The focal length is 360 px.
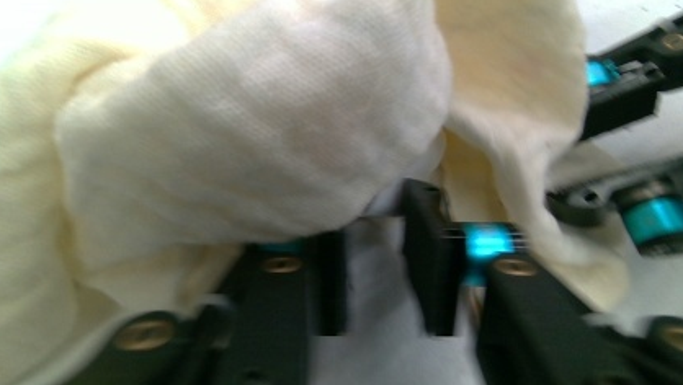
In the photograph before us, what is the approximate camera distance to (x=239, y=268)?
0.239ft

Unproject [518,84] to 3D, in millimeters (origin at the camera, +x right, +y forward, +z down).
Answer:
(43, 85, -26)

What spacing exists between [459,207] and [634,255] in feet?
0.261

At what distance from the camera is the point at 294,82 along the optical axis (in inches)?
2.23

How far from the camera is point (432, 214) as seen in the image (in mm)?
81

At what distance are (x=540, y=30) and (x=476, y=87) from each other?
0.018 metres

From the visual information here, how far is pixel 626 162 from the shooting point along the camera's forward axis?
14.6 cm

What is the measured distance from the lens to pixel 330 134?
0.206ft

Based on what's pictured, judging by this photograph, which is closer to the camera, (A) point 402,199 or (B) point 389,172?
(B) point 389,172

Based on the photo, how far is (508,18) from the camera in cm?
8.0

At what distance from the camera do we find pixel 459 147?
0.100 meters

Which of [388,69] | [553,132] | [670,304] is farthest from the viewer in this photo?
[670,304]

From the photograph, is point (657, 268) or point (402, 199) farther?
point (657, 268)

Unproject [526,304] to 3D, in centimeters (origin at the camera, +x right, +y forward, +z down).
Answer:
(3.2, 6.0, 1.9)

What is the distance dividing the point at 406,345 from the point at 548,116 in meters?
0.073

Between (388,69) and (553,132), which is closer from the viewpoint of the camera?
(388,69)

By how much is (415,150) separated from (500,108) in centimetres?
3.0

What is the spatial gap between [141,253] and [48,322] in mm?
24

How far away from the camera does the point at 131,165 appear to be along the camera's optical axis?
65 millimetres

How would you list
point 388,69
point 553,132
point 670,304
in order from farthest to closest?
point 670,304, point 553,132, point 388,69

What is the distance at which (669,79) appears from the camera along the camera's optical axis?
117 mm

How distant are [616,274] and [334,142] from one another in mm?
97

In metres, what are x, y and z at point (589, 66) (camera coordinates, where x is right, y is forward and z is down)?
(0.088, 0.125, -0.045)
